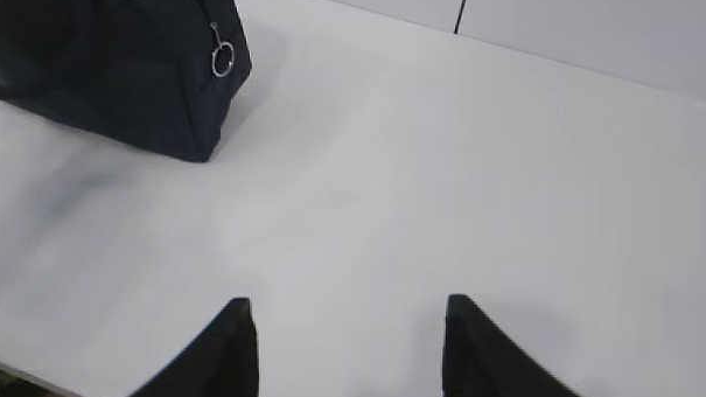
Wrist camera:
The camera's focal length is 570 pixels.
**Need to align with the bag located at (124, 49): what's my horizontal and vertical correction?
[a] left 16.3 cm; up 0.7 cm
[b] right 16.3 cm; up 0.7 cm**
a

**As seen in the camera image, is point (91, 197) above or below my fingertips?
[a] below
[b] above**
b

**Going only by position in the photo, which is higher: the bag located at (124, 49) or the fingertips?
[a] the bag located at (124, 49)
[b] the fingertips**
a

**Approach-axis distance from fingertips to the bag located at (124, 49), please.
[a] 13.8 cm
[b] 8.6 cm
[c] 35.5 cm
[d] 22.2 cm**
c

